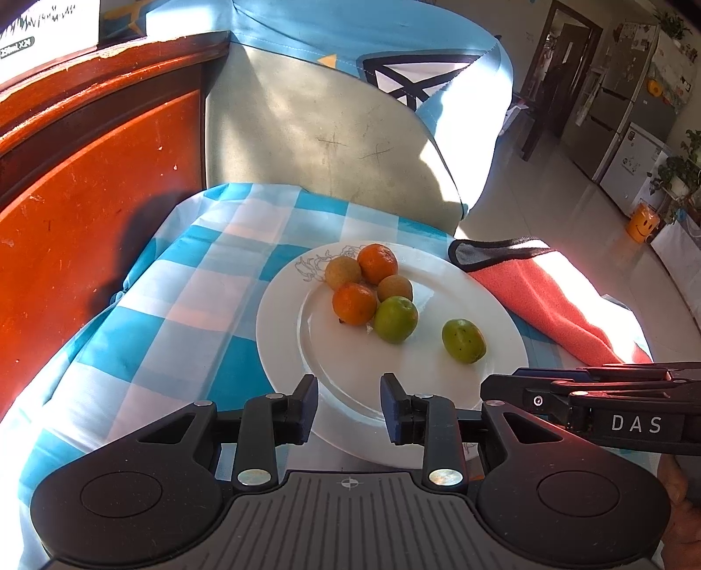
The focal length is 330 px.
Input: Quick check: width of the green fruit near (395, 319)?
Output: Roughly 2.9 cm.
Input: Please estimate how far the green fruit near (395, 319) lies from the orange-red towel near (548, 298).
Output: Roughly 17.8 cm.
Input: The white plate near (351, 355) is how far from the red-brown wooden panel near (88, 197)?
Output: Roughly 21.9 cm.
